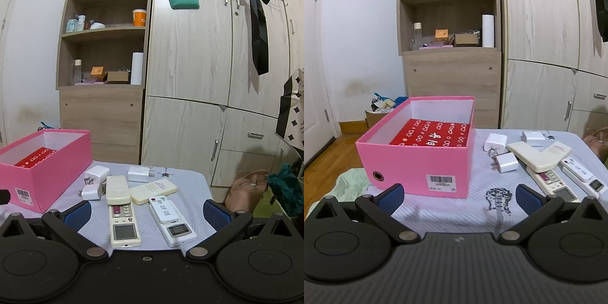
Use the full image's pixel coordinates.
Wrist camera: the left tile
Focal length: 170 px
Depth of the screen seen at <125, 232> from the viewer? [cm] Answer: roughly 27.7cm
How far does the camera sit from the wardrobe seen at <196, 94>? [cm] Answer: roughly 75.6cm
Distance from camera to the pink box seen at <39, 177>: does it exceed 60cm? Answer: no
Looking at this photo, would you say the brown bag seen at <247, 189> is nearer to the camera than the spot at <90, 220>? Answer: no
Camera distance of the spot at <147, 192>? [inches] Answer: roughly 15.8in
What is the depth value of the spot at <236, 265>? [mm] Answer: roughly 45mm
